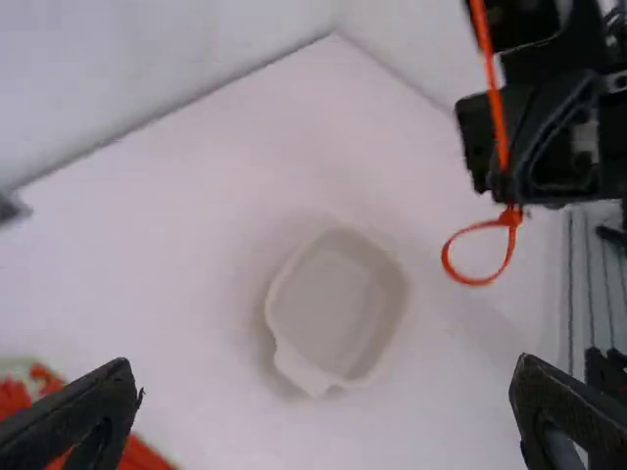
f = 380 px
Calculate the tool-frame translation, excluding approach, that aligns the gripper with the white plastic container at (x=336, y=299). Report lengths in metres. right by 0.017 metres, then down by 0.195 metres
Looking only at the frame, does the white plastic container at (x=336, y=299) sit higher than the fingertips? yes
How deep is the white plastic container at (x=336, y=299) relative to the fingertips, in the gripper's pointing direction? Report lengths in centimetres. 31.1 centimetres
